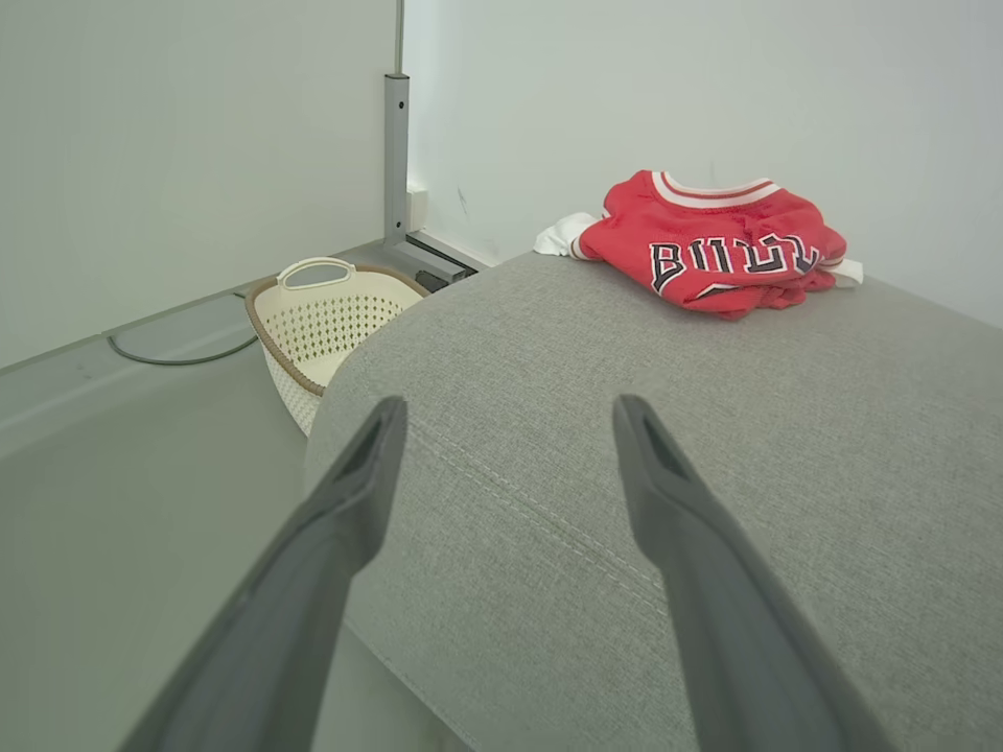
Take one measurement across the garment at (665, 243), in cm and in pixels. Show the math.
Physical span ≈ 25.3 cm
Opposite edges: (540, 234), (844, 256)
Span in the image = √((844 − 540)² + (256 − 234)²) = 305 px
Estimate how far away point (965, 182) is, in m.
0.569
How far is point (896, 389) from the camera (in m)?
0.318
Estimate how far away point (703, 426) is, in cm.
28.5
